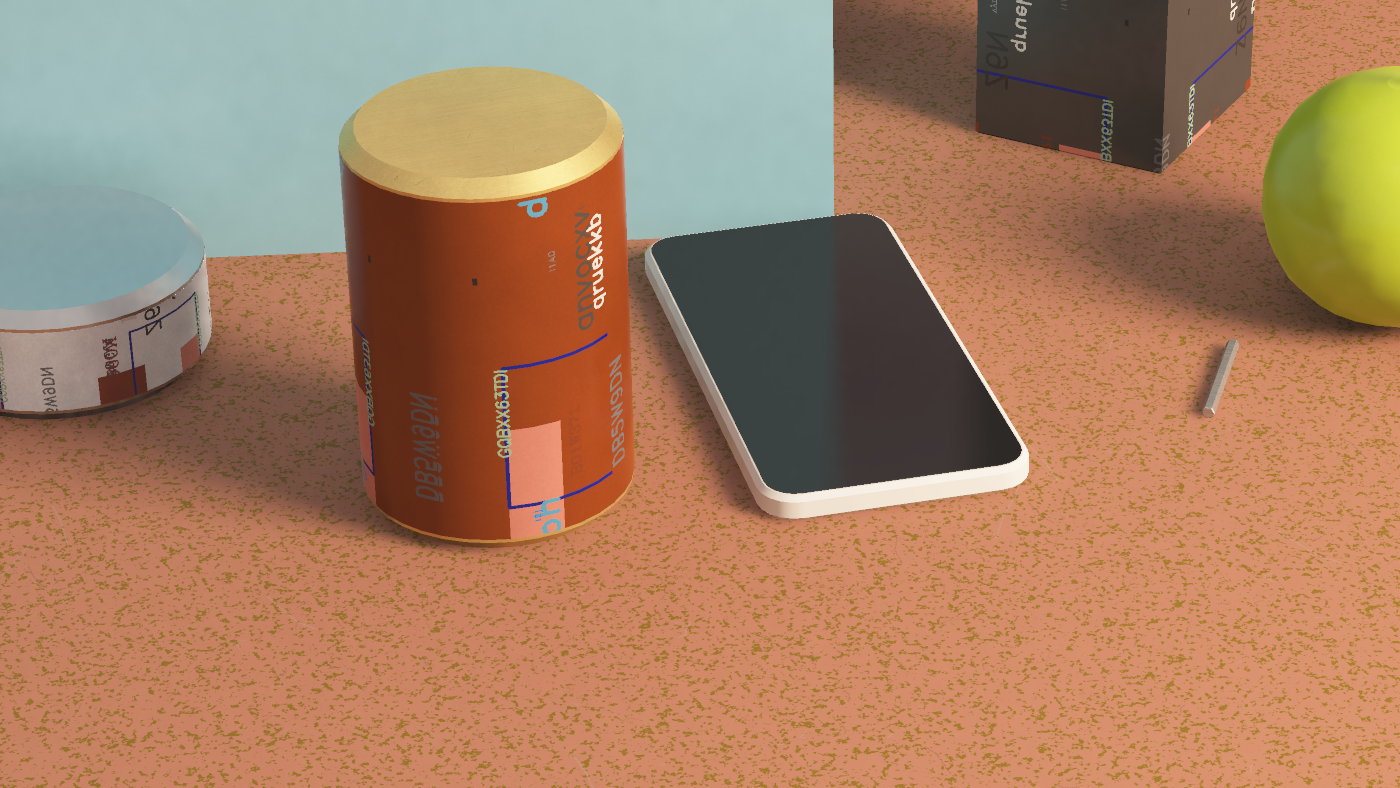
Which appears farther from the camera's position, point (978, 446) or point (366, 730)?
point (978, 446)

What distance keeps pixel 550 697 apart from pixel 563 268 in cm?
11.1

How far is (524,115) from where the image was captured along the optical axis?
1.033 m

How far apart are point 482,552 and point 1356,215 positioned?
26.4 cm

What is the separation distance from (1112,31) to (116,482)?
13.57 inches

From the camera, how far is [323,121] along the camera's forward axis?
1184 millimetres

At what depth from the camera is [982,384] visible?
1.111m

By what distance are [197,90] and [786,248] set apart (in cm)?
18.1

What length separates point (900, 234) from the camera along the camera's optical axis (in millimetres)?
1208

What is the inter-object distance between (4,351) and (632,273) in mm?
194

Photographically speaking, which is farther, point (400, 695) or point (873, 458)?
point (873, 458)

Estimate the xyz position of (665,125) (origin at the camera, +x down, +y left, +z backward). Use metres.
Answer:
(-0.080, 0.010, -1.190)

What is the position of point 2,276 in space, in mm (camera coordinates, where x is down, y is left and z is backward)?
(-33, 197, -1122)

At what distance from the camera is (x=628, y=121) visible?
3.901 feet

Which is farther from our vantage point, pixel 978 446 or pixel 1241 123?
pixel 1241 123

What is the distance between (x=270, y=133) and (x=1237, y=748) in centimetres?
37.5

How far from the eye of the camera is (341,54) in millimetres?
1173

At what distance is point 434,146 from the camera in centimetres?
101.8

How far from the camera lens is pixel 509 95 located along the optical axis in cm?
104.4

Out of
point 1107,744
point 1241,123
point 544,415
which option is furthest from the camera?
point 1241,123

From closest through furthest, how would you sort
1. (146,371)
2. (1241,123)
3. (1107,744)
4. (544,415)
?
1. (1107,744)
2. (544,415)
3. (146,371)
4. (1241,123)

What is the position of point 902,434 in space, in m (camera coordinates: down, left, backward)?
(0.011, -0.055, -1.088)

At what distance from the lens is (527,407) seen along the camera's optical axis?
40.66 inches
